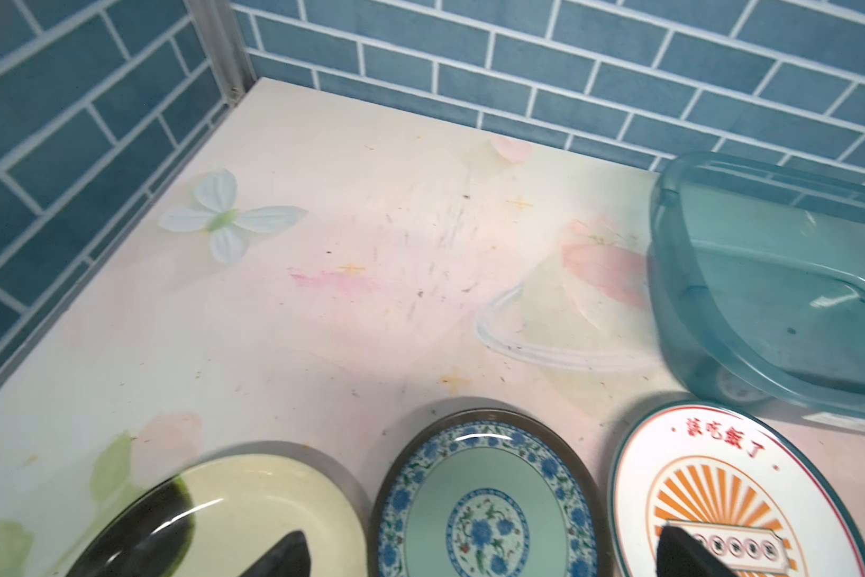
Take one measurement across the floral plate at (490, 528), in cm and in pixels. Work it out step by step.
Physical span ≈ 15.3 cm
Opposite edges: (372, 517), (604, 517)
Span in pixels = 604 - 372 = 232 px
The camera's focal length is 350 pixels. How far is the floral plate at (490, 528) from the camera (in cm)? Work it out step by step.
Distance = focal length · physical span / span in pixels = 350 · 15.3 / 232 = 23.1 cm
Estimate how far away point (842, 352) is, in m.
0.37
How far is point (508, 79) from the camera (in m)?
0.44
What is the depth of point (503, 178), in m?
0.42
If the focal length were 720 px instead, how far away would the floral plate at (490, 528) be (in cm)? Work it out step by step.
Distance = focal length · physical span / span in pixels = 720 · 15.3 / 232 = 47.5 cm
